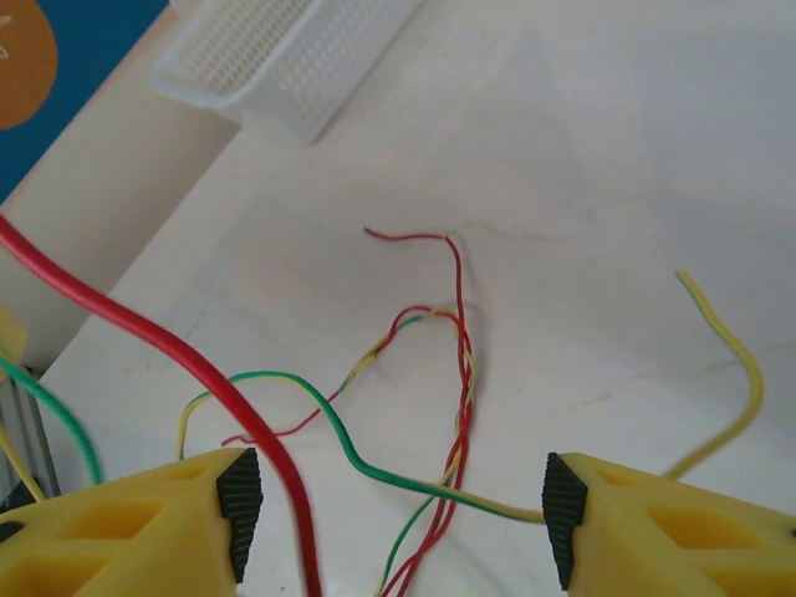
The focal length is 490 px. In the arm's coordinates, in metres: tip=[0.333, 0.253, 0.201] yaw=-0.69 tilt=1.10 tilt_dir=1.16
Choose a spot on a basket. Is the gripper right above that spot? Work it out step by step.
Basket: at (280, 61)
Where the gripper would land: (585, 553)
Offset right in the image ≈ -0.165 m
Offset up in the image ≈ 0.377 m
Image right, in the arm's axes = (cos(yaw), sin(yaw)) = (cos(-0.69), sin(-0.69)) = (0.771, -0.637)
Image up, in the arm's axes = (-sin(yaw), cos(yaw)) = (0.637, 0.771)
Move = offset right × image right + offset up × image up = -0.165 × (0.771, -0.637) + 0.377 × (0.637, 0.771) = (0.113, 0.396) m
New position = tip + move = (0.333, 0.253) + (0.113, 0.396) = (0.446, 0.649) m
Distance to move = √(0.113² + 0.396²) = 0.412 m
Lined up (within 0.02 m)? 0.412 ≥ 0.02, so no
